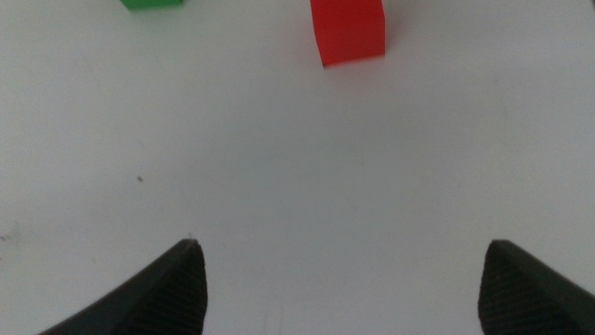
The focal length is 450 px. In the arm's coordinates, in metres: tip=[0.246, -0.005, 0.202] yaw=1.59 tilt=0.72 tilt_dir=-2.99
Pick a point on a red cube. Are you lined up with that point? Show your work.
Red cube: pixel (348, 11)
Where the gripper would land if lowered straight down: (360, 310)
Offset right in the picture ≈ 0.000 m
Offset up in the picture ≈ 0.195 m
Picture right, in the arm's axes = (cos(yaw), sin(yaw)) = (cos(1.59), sin(1.59)) = (-0.019, 1.000)
Picture up, in the arm's axes = (-sin(yaw), cos(yaw)) = (-1.000, -0.019)
Move = offset right × picture right + offset up × picture up = 0.000 × (-0.019, 1.000) + 0.195 × (-1.000, -0.019) = (-0.195, -0.004) m
Target = tip + move = (0.246, -0.005) + (-0.195, -0.004) = (0.051, -0.009) m
Length of the move = √((-0.195)² + (-0.004)²) = 0.195 m
Lined up (within 0.02 m)? 0.195 ≥ 0.02, so no
